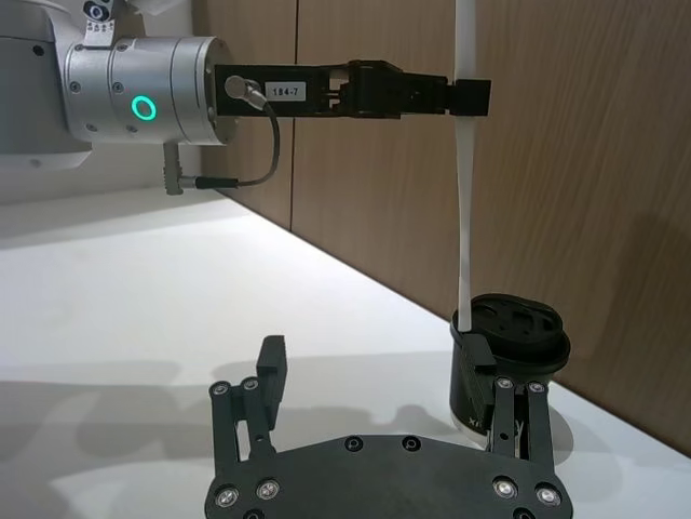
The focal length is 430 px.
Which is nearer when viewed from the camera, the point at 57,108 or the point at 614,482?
the point at 57,108

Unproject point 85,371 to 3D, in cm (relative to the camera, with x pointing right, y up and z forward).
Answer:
(-24.7, -10.5, 39.7)

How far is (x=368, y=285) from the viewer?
0.595m

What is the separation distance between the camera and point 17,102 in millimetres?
214

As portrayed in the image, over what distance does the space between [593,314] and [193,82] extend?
0.379 metres

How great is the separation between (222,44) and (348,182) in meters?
0.388

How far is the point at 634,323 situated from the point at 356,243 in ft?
1.174

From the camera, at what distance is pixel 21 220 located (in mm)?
713

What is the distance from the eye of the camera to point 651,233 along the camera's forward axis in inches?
13.38

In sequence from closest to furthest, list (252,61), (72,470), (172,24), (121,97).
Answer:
(121,97), (72,470), (252,61), (172,24)

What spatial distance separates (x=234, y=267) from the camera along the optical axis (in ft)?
1.999

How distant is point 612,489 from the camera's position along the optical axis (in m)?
0.324

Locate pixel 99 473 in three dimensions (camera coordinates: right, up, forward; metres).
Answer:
(-0.179, -0.154, 0.304)

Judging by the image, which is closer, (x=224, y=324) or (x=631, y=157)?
(x=631, y=157)

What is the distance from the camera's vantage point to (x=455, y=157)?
0.463m

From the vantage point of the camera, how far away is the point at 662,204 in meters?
0.330

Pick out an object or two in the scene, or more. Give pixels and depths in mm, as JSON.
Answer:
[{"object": "domed lid", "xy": [520, 323], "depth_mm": 323}]

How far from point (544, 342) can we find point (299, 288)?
0.340 m
